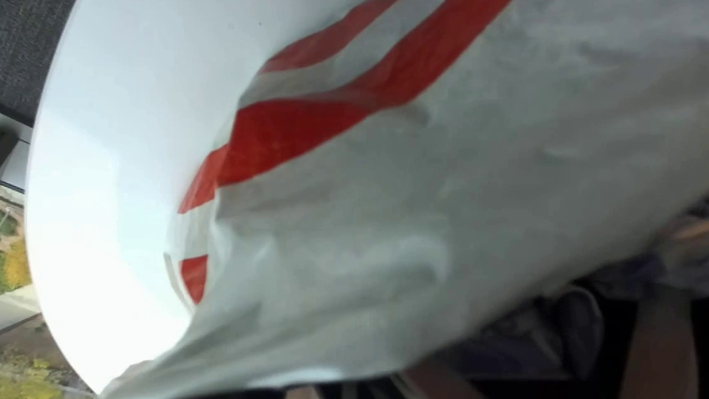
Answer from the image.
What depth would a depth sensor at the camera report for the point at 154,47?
About 166 mm
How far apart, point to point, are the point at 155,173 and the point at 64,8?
About 901 mm
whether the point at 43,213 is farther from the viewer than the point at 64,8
No
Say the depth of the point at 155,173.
About 206 mm
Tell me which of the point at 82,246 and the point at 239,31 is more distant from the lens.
The point at 82,246
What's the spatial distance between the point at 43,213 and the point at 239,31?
About 139 mm
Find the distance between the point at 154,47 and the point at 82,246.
About 126 mm
